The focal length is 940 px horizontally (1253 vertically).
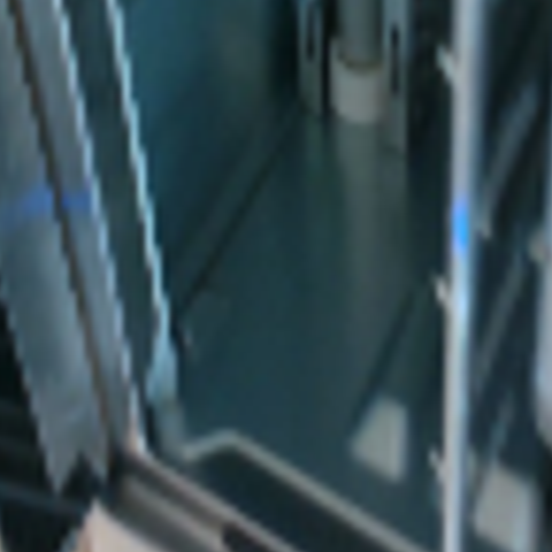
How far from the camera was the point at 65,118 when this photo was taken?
16.1 centimetres

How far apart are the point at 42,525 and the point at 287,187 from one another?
0.282 ft

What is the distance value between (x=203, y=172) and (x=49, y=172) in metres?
0.056

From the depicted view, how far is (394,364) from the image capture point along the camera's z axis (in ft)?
0.685

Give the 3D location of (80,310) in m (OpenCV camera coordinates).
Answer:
(-0.038, 0.005, 0.187)

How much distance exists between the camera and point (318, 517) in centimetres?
19.3

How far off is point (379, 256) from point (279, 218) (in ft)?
0.086

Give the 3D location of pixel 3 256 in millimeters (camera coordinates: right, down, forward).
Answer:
(-46, -3, 163)

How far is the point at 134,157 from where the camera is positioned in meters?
0.178

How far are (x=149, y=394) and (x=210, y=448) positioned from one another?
16 mm

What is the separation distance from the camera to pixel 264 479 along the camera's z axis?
0.652ft

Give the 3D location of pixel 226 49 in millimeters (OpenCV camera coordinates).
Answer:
(-12, -39, 216)

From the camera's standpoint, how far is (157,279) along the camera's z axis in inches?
7.69

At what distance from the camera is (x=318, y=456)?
200 mm

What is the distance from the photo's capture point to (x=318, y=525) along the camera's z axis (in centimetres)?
19.2

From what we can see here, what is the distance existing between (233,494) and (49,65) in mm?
78

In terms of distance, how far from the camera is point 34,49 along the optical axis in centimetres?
15.5

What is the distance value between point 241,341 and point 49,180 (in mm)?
62
